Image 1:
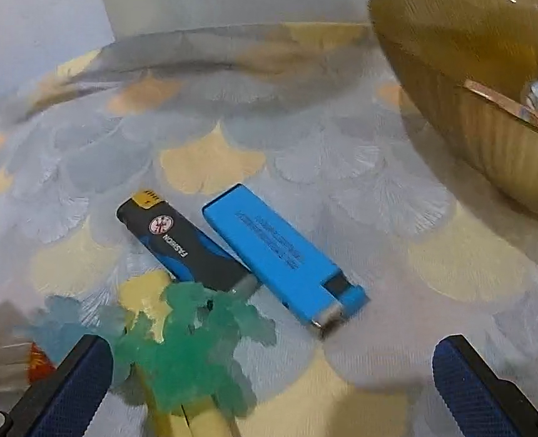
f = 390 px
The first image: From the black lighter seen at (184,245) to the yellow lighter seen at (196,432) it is 81 millimetres.
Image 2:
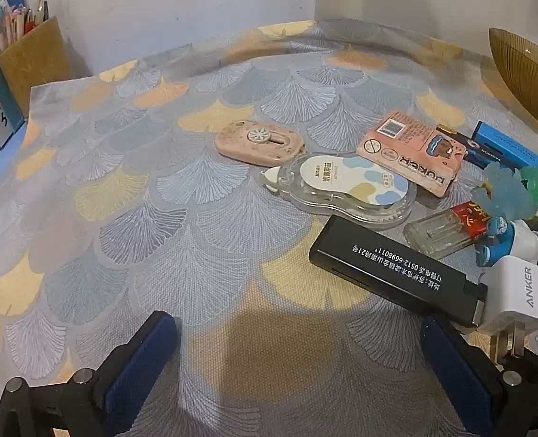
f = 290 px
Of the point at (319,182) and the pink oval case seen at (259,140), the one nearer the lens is the point at (319,182).
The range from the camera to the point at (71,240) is 146 millimetres.
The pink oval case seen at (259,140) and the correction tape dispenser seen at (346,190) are 66 millimetres apart.
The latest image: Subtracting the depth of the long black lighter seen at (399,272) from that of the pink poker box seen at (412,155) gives 32 millimetres.
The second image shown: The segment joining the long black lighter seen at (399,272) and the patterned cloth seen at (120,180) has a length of 173 millimetres.
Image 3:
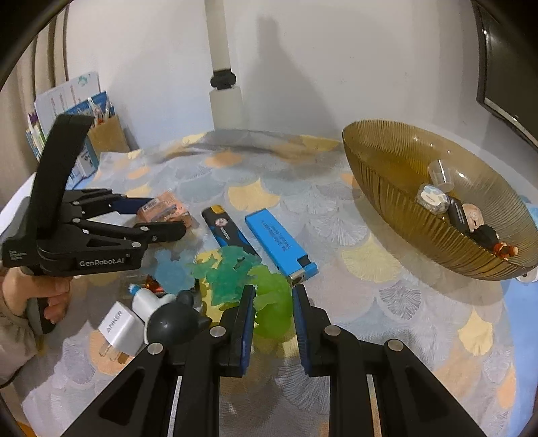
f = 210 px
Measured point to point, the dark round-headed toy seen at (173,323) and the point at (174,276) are 40 millimetres apart.
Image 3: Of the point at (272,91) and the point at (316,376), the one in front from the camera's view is the point at (316,376).
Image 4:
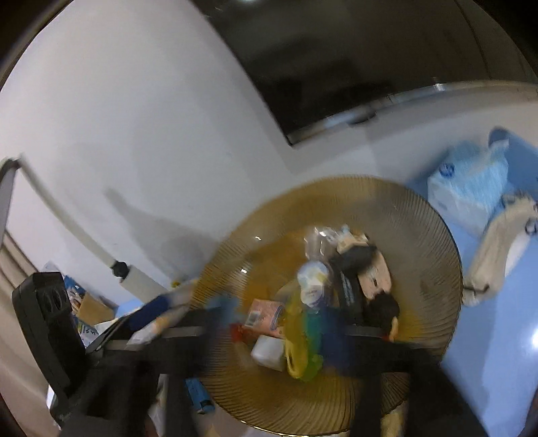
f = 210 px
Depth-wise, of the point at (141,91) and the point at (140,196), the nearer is the point at (141,91).
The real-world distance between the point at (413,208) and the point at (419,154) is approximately 169 millimetres.
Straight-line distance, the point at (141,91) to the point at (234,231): 251 millimetres.
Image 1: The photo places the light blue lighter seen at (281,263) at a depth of 147 millimetres.
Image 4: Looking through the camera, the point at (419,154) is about 254 millimetres away.
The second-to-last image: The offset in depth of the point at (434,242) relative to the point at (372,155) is -148 millimetres.
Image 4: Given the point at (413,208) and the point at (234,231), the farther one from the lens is the point at (234,231).
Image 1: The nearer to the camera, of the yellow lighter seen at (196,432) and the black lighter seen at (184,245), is the yellow lighter.
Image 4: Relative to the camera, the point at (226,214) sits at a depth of 326 millimetres.
